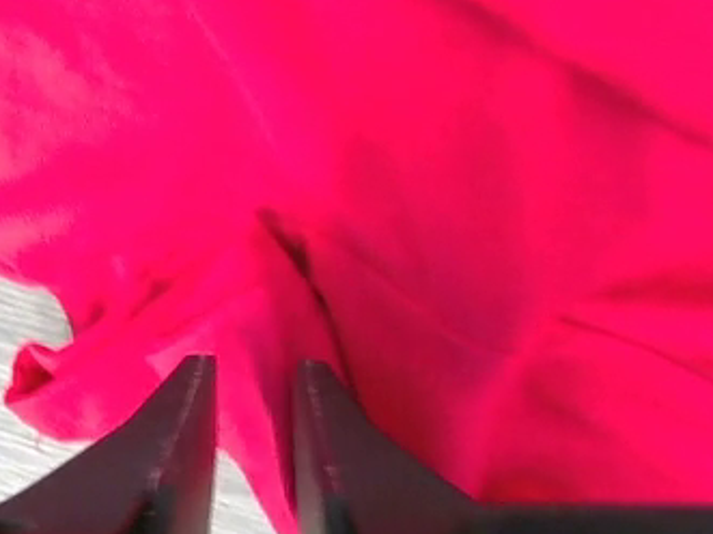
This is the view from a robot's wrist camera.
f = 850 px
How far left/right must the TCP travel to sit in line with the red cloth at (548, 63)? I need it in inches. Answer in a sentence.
It's 2.1 inches to the right.
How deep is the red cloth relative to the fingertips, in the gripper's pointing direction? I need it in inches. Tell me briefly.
1.7 inches.
